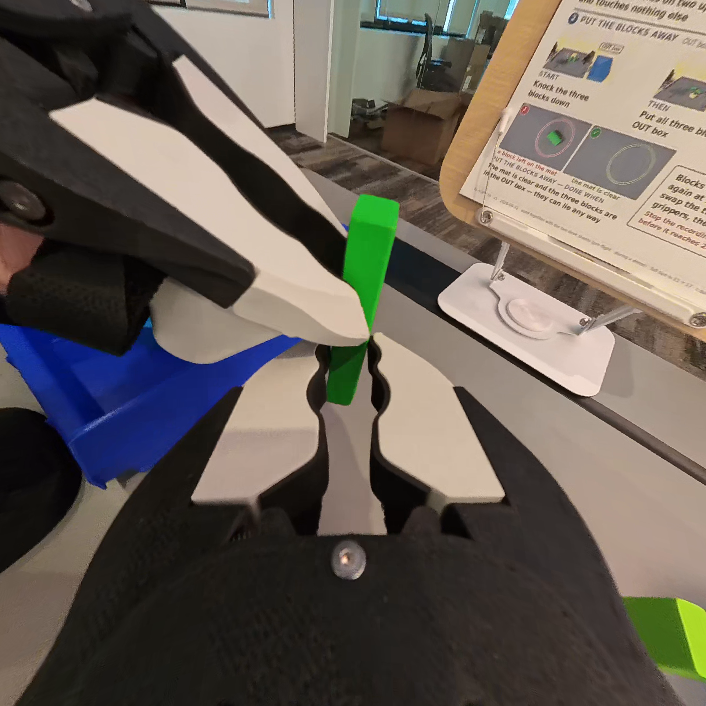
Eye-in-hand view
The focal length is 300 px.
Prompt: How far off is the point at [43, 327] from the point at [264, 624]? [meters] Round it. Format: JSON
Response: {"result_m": 0.08}

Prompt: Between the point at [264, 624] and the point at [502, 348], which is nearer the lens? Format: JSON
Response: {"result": "point at [264, 624]"}

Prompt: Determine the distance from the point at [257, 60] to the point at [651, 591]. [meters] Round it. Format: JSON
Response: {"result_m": 3.56}

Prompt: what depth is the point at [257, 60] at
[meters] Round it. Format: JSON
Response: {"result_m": 2.44}

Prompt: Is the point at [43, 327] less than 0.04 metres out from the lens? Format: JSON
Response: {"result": false}

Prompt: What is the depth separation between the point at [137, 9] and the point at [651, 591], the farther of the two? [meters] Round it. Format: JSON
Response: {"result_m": 0.15}

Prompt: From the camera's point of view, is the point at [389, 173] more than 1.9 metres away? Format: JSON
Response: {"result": true}

